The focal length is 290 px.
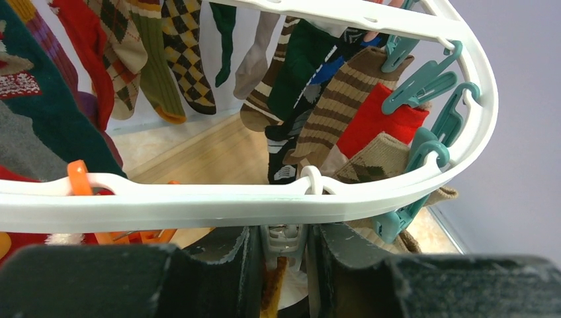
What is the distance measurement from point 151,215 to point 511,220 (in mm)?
721

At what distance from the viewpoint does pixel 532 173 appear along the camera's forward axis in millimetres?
534

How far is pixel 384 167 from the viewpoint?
0.209 m

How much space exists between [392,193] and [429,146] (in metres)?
0.045

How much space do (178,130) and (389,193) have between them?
1.959 ft

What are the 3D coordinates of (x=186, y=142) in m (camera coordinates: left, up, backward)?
(0.194, 0.033, -0.562)

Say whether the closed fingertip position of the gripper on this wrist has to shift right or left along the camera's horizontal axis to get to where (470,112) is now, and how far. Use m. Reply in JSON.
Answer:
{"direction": "right", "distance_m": 0.095}

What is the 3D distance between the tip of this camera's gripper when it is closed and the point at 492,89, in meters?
0.127

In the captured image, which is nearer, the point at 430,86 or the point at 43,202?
the point at 43,202

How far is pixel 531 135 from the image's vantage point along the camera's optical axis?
519mm

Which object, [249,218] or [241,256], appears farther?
[249,218]

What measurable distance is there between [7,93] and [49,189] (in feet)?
0.538

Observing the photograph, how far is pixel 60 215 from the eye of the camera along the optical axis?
0.259 feet

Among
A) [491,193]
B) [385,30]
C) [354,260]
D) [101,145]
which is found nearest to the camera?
[354,260]

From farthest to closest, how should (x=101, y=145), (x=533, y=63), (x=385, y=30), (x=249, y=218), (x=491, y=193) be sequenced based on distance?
1. (x=491, y=193)
2. (x=533, y=63)
3. (x=101, y=145)
4. (x=385, y=30)
5. (x=249, y=218)

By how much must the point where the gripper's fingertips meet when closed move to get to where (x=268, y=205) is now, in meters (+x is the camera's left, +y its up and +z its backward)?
(0.005, 0.005, 0.060)

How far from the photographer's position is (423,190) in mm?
107

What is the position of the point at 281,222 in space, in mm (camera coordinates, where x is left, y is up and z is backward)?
(1, -21, -95)

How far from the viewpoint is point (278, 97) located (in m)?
0.281

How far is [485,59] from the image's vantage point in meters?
0.170

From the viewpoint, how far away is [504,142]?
56.1 centimetres

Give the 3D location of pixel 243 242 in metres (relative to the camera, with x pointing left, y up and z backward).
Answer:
(0.012, -0.024, -0.080)

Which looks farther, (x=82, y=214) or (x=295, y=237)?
(x=295, y=237)

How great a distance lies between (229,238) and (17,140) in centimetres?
20.1

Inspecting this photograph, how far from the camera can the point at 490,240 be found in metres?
0.632

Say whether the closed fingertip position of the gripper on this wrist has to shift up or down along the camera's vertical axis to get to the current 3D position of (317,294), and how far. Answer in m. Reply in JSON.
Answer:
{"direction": "down", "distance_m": 0.028}

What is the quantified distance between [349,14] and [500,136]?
0.557 m
